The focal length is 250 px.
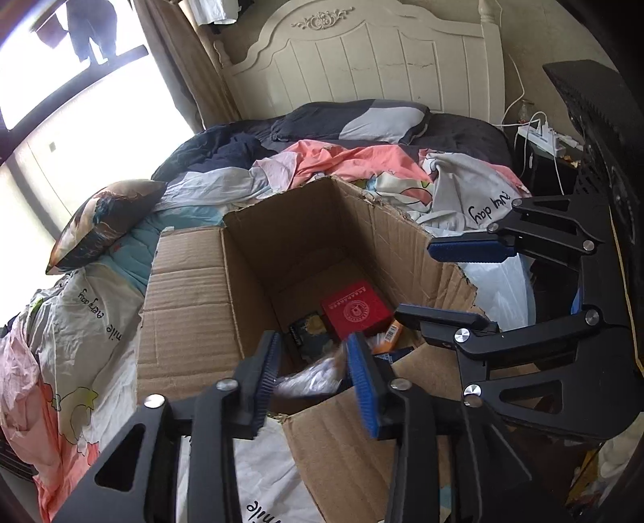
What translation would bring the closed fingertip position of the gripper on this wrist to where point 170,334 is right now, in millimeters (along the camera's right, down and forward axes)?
(-106, 9, 29)

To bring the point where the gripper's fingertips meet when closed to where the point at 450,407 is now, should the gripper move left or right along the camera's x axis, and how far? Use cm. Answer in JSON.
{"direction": "right", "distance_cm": 4.8}

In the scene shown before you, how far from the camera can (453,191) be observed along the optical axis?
14.93 inches

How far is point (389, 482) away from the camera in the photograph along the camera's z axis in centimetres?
8.6

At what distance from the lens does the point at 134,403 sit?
1.066 feet

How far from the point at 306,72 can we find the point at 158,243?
1.183 m

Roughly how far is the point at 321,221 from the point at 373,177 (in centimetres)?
19.3

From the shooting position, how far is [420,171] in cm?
44.0

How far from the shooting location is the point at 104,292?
0.428 m

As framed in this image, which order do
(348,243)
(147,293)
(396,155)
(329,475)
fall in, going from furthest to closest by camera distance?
(396,155), (348,243), (147,293), (329,475)

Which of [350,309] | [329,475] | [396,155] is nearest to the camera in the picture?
[329,475]

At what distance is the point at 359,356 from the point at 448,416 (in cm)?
4.4

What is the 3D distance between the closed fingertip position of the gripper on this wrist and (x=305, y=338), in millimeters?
181

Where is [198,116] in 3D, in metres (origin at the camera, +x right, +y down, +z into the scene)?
(-0.642, -0.895, 1.074)

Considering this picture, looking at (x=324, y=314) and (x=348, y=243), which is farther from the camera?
(x=348, y=243)

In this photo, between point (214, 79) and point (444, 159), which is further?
point (214, 79)

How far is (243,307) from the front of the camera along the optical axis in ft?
0.723

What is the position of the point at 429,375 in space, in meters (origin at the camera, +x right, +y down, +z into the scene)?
(0.065, 0.055, 0.118)

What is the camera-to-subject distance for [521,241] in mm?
100

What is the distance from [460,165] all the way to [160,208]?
0.726 metres

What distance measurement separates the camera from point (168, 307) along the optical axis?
0.585ft

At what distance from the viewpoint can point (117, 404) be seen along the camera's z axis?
0.329m

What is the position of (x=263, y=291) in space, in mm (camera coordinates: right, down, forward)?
(-72, 23, 360)

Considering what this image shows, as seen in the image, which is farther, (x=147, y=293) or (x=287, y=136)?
(x=287, y=136)

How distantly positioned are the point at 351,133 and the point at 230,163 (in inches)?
16.25

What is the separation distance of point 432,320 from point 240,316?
0.150 m

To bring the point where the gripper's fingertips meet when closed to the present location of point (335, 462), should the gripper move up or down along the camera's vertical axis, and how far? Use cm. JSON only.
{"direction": "down", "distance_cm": 6.2}
